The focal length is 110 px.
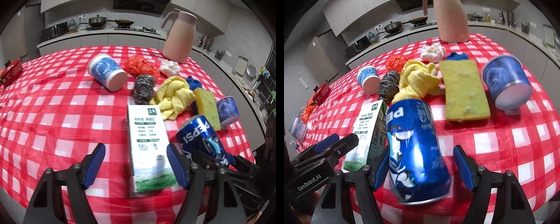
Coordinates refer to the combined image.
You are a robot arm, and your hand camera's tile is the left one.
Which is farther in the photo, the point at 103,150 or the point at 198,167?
the point at 103,150

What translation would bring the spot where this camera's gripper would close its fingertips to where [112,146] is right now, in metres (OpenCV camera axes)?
(-0.035, 0.011, 0.031)

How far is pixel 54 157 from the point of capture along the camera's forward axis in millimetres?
130

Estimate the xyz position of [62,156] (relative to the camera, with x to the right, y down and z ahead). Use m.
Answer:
(-0.119, 0.064, 0.135)

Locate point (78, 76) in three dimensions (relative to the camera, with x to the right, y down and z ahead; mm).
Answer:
(-164, -120, 260)

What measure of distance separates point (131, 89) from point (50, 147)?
217mm

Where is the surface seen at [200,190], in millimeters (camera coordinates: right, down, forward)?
(44, 49, 47)

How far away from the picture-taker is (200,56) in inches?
56.99

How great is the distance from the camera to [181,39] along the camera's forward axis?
0.322 metres

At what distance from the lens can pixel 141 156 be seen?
12.1 cm

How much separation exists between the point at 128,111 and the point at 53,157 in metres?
0.153

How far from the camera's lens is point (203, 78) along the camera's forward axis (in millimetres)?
377

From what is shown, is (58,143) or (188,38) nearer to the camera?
(58,143)

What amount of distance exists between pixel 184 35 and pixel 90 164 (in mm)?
506

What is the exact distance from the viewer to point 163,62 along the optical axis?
0.291 metres

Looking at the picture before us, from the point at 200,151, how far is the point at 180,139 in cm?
3.8

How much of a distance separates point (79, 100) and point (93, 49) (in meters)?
0.354

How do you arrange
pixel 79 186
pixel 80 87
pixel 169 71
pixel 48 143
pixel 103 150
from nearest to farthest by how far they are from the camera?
pixel 79 186 → pixel 103 150 → pixel 48 143 → pixel 80 87 → pixel 169 71

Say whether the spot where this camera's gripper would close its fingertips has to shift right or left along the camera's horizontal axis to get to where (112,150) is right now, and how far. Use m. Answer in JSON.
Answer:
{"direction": "left", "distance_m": 0.034}

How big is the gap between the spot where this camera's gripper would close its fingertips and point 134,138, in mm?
9

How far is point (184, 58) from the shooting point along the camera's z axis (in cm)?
39.3

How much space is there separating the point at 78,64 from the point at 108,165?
0.343 metres

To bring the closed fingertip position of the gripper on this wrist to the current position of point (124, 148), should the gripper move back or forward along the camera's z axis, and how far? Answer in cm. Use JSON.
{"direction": "forward", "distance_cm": 3.3}

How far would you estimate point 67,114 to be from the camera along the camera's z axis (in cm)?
18.3

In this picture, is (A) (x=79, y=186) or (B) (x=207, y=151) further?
(B) (x=207, y=151)

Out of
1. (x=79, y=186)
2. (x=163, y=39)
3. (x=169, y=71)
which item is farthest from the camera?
(x=163, y=39)

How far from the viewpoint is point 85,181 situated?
0.062 meters
